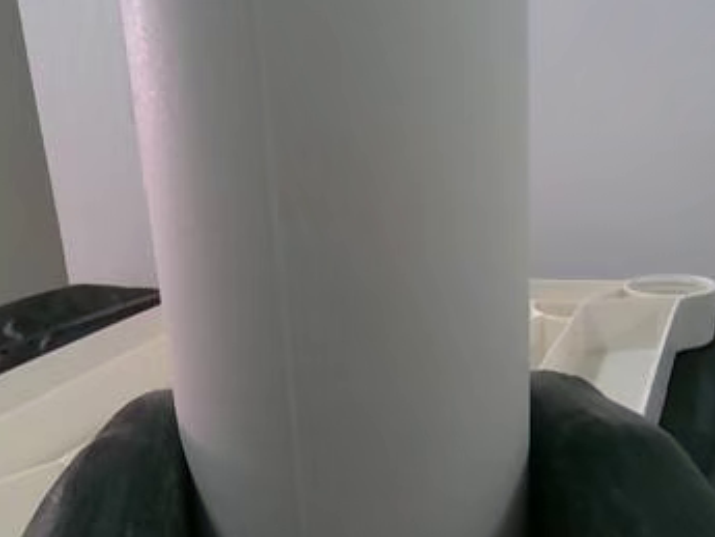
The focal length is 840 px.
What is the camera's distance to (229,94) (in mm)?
67

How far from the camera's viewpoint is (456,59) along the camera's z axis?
0.069 metres

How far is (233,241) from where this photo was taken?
0.223 ft

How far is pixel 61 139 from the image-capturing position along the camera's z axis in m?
0.872

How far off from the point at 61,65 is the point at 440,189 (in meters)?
0.879

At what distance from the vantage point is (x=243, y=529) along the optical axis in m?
0.072

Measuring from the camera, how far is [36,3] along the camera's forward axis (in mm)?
864

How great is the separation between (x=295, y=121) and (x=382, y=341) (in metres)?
0.019

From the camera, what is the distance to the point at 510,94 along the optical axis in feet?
0.237

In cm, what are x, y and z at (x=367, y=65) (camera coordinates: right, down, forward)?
(0.1, -1.6, 6.7)

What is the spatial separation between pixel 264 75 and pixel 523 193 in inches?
0.97

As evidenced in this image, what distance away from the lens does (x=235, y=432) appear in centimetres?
7.1

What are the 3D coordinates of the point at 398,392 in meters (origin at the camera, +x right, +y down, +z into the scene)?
(0.003, 0.010, 0.069)

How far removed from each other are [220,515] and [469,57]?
0.045m

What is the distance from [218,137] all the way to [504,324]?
2.9 cm

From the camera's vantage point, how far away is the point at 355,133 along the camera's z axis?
0.220ft

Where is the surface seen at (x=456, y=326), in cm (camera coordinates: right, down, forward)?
(0.8, 0.5, 7.0)
